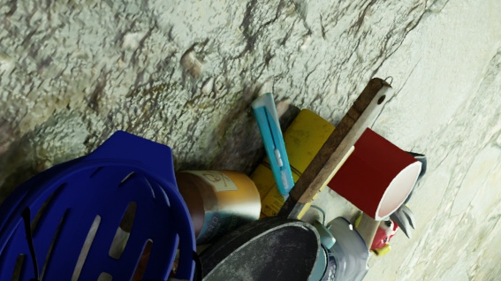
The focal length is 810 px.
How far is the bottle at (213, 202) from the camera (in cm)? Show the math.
Endpoints: (182, 196), (260, 197)
True span ≈ 6.9 cm
Apparent span = √((260 − 182)² + (197 − 196)²) = 78 px
Depth = focal length × true span / apparent span = 810 × 6.9 / 78 = 71.7 cm
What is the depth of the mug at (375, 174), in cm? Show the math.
Endpoints: (396, 145), (355, 207)
True span ≈ 9.0 cm
Apparent span = √((396 − 355)² + (207 − 145)²) = 74 px
Depth = focal length × true span / apparent span = 810 × 9.0 / 74 = 98.5 cm
